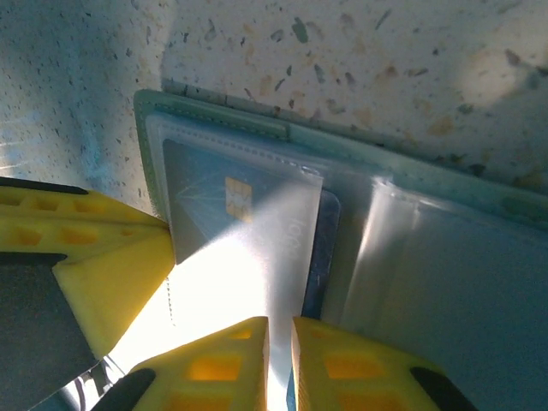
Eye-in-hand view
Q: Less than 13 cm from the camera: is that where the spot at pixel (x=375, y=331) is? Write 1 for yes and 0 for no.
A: 1
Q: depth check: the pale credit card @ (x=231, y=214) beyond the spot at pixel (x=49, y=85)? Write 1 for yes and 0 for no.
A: 0
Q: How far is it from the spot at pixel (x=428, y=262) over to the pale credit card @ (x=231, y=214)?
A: around 5 cm
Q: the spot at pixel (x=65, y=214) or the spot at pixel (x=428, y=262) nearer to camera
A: the spot at pixel (x=428, y=262)
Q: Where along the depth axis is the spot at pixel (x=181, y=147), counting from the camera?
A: around 9 cm
